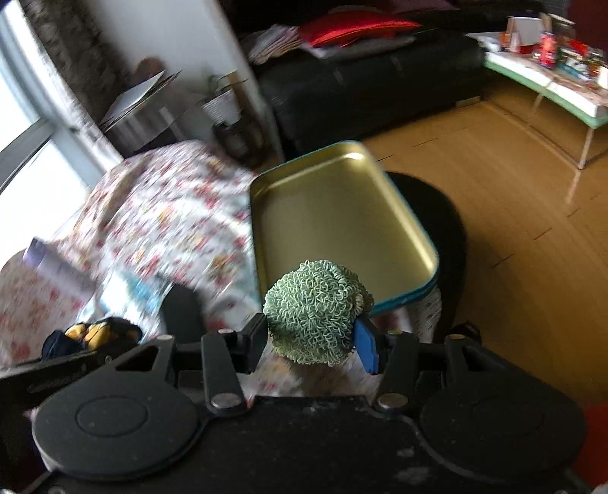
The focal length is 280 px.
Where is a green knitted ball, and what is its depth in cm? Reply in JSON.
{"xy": [311, 309], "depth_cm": 13.4}
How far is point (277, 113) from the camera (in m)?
0.907
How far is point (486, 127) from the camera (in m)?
0.922
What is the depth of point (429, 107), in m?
1.012
